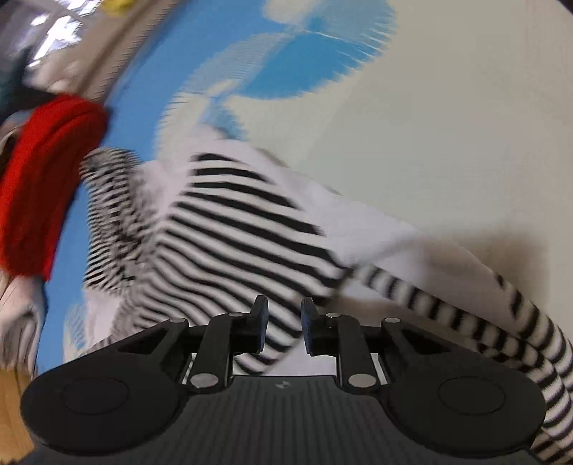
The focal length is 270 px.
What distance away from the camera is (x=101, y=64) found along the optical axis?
2.447ft

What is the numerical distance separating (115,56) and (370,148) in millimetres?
1195

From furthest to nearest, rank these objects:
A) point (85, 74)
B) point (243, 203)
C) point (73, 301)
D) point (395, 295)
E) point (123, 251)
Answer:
point (85, 74)
point (73, 301)
point (123, 251)
point (243, 203)
point (395, 295)

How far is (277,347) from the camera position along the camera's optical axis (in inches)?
7.96

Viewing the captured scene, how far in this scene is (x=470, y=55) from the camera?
171 mm

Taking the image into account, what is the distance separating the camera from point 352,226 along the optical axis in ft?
0.646

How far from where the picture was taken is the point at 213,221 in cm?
27.1

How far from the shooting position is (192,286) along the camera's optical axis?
0.268 m

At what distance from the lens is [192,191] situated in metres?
0.299

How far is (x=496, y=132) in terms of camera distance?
15.3 centimetres

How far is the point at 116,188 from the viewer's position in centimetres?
37.8

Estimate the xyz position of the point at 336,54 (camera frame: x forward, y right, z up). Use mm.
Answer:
(254, 60, 217)

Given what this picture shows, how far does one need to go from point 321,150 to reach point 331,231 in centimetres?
7.8

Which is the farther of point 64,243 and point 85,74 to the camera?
point 85,74

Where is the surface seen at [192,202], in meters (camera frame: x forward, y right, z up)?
(0.294, -0.106, 0.044)

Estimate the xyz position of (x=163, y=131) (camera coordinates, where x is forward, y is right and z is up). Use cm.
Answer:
(39.7, -20.6, 18.6)

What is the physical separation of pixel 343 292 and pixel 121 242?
1.100ft

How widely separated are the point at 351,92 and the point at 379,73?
3.8 centimetres

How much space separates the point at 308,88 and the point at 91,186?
50.0 centimetres

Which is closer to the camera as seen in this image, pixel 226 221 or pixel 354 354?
pixel 354 354

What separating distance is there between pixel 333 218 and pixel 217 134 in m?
0.197

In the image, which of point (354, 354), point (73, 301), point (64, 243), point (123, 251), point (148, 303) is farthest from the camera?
point (64, 243)

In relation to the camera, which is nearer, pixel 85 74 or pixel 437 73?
pixel 437 73
